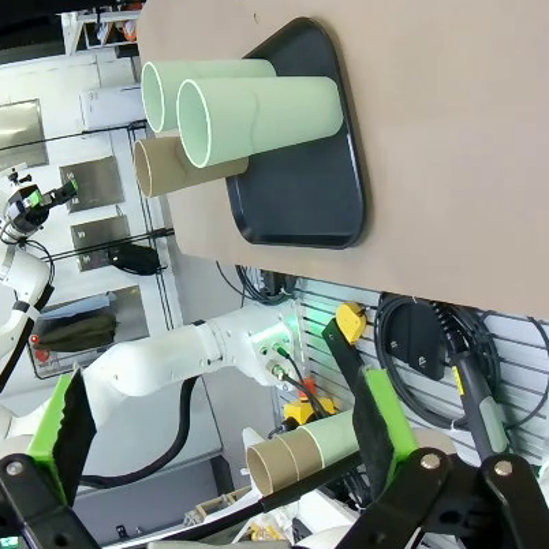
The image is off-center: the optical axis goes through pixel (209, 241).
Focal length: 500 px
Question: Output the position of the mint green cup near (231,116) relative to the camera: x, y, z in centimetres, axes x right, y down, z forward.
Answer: (1.9, -11.7, 43.8)

